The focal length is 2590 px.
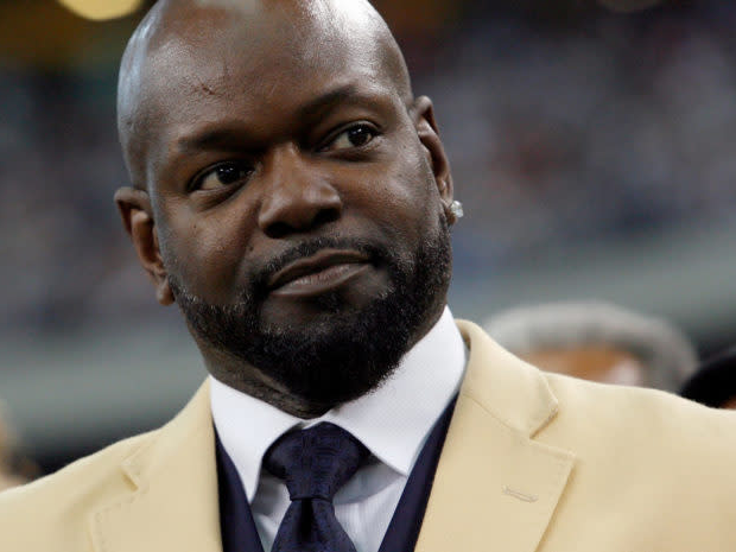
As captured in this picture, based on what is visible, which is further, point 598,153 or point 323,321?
point 598,153

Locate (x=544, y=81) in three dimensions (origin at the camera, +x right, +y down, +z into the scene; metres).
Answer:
(0.94, -1.03, 13.74)

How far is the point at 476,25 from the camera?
14105mm

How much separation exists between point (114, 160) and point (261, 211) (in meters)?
11.0

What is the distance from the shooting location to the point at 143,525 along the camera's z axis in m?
3.99

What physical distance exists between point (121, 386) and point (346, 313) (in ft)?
33.9

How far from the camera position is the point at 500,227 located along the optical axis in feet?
43.9

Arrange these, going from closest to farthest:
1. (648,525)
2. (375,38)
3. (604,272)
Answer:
1. (648,525)
2. (375,38)
3. (604,272)

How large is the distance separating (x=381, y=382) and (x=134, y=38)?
0.79m

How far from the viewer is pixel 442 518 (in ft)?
11.9

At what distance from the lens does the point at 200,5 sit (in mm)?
4018

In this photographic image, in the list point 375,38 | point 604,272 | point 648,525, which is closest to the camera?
point 648,525

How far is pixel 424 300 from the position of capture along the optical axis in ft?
12.8

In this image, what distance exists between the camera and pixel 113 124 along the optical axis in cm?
1477

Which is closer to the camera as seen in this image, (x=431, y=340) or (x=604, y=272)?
(x=431, y=340)

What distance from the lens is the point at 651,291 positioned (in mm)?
12672

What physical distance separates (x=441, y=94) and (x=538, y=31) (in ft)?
2.04

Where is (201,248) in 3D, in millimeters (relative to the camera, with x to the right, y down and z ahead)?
(-254, -42, 3936)

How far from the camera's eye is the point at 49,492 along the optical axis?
13.9ft

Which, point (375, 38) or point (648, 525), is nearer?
point (648, 525)

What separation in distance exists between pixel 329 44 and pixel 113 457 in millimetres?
870

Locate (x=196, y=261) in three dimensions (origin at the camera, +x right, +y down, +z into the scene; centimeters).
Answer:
(-26, -2, 397)

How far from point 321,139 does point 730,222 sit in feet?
29.7
